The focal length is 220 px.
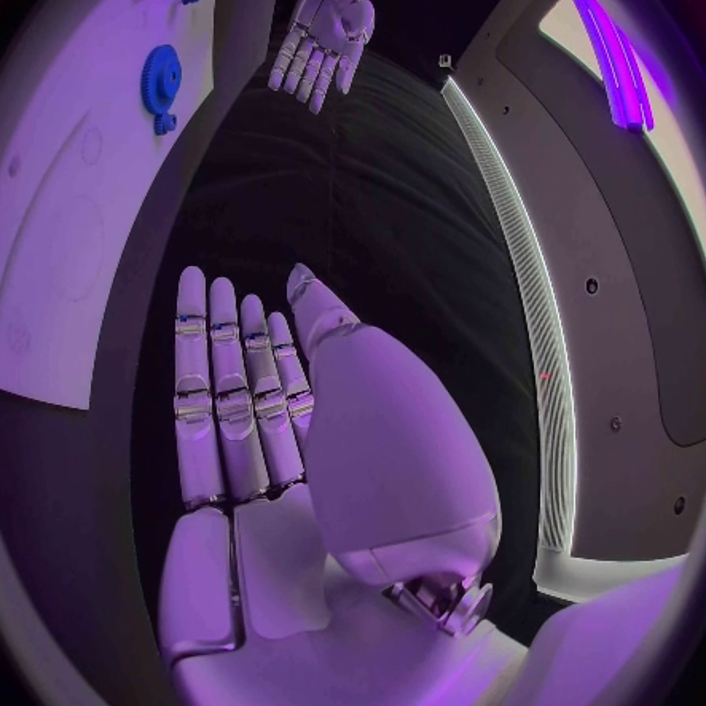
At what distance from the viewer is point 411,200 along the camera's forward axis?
0.88m

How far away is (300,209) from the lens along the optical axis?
60.9cm

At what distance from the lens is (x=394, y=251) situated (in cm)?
74.3

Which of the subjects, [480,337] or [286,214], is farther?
[480,337]

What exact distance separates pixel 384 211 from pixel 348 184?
0.549 feet

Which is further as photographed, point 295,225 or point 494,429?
point 494,429

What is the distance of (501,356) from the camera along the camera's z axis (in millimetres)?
935

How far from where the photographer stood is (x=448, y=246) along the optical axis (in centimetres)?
91.8

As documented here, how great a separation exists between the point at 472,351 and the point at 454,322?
13.2cm

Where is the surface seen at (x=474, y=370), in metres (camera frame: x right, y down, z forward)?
(0.505, 0.058, 0.811)

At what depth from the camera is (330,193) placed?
2.228 ft

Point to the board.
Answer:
(62,209)

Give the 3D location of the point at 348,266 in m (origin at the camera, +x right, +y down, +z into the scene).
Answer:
(-0.014, -0.212, 0.637)

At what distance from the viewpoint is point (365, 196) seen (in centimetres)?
75.2

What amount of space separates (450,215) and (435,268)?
400 mm

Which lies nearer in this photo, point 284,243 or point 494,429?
point 284,243

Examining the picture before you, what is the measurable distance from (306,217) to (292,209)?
0.05 m

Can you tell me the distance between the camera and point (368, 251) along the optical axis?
0.69m
